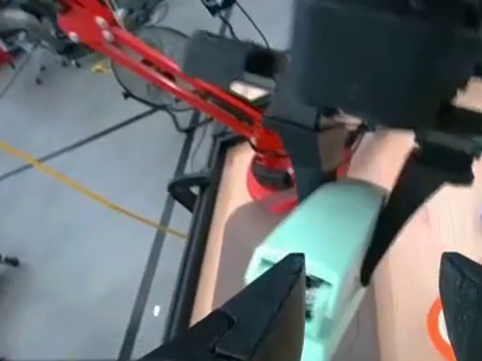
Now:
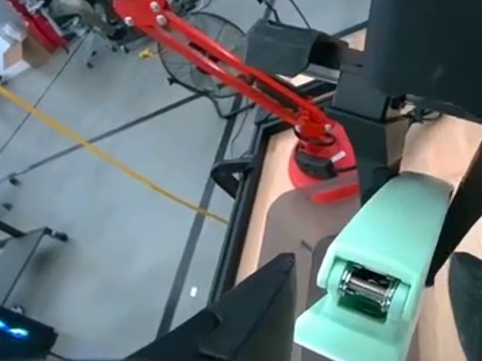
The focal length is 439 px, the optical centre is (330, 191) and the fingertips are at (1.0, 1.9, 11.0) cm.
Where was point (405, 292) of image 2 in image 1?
[328, 291]
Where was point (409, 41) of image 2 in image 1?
[331, 59]
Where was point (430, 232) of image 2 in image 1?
[358, 233]
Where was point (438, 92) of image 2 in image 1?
[356, 104]
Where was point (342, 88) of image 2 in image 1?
[276, 98]
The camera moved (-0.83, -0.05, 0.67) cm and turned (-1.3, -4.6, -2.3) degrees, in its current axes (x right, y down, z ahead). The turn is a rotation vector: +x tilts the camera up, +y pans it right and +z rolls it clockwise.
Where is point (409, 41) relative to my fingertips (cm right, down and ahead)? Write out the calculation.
In image 1: (331, 59)
Lens distortion: small
Corrected for the turn = (331, 59) rotated by (1.3, 4.6, 2.3) degrees = (372, 48)
Disparity in x = 372 − 409 = -37 px
Pixels from centre = 372 − 330 = 42 px
Depth = (focal length × move right − pixels from centre × move ahead) ÷ disparity = (439 × (-0.83) − 42 × 0.67) ÷ (-37) = (-364.37 − 28.14) ÷ (-37) = -392.51 ÷ (-37) = 10.6 cm
Right of the camera = (x − centre x) × depth ÷ focal length = (409 − 330) × 10.6 ÷ 439 = 1.9 cm
Down from the camera = (y − centre y) × depth ÷ focal length = (41 − 191) × 10.6 ÷ 439 = -3.6 cm
From the fingertips = (right, down, depth) − fingertips = (1.9, -3.6, 10.6) − (1.0, 1.9, 11.0) = (0.9, -5.5, -0.4) cm
Between the fingers? no
